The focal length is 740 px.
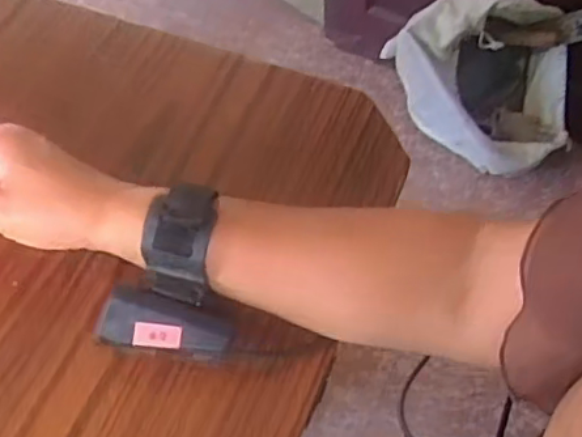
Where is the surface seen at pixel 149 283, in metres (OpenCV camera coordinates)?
(-0.076, 0.035, 0.407)

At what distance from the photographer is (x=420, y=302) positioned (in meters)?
0.384

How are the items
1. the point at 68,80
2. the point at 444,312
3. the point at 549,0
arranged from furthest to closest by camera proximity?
1. the point at 549,0
2. the point at 68,80
3. the point at 444,312

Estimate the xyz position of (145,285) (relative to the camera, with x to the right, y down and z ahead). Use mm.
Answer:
(-78, 37, 405)

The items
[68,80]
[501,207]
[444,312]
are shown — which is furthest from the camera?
[501,207]

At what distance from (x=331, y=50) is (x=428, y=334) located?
4.305ft

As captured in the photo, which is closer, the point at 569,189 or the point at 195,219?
the point at 195,219

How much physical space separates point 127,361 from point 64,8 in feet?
0.977

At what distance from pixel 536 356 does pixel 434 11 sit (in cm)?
92.4

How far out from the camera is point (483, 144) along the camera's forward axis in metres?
1.274

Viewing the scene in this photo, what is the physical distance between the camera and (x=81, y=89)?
21.55 inches

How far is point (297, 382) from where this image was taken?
0.409 meters

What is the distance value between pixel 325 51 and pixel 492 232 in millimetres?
1310

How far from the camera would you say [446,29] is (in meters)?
1.155

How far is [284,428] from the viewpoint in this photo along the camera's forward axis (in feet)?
1.308

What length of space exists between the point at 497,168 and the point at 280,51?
588 mm

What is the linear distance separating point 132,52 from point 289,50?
3.659 ft

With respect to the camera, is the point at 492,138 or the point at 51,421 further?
the point at 492,138

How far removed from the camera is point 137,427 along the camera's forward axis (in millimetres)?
399

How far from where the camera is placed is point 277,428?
39.8cm

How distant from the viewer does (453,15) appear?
1.163 metres

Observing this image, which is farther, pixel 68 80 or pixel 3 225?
pixel 68 80

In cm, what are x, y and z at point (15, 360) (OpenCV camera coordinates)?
(-15.5, 8.0, 42.7)
